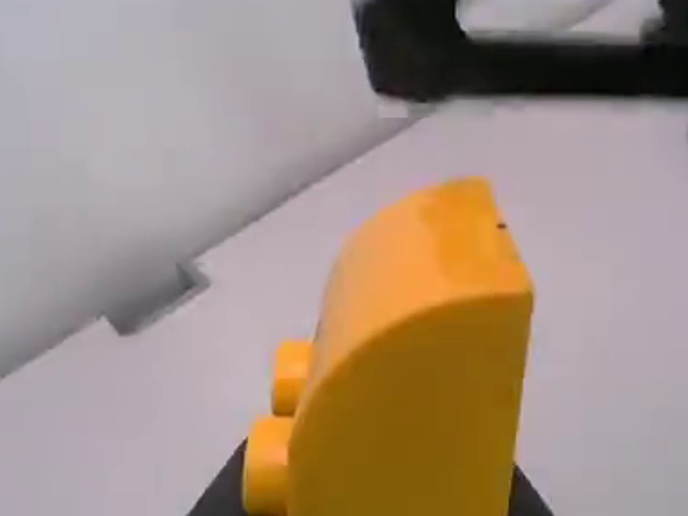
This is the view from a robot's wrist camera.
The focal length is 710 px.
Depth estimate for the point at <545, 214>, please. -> It's about 18.7 in away.
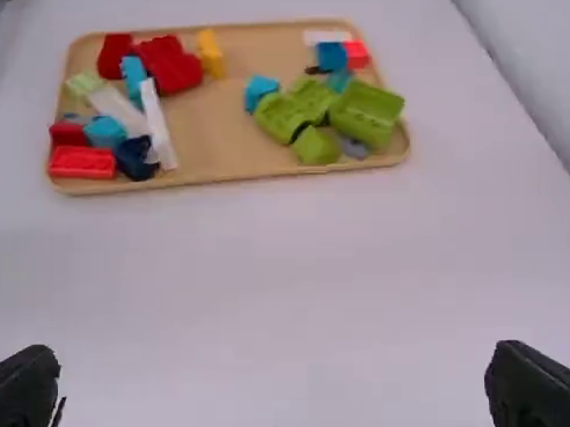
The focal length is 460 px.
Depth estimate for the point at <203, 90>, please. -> It's about 21.1 in away.
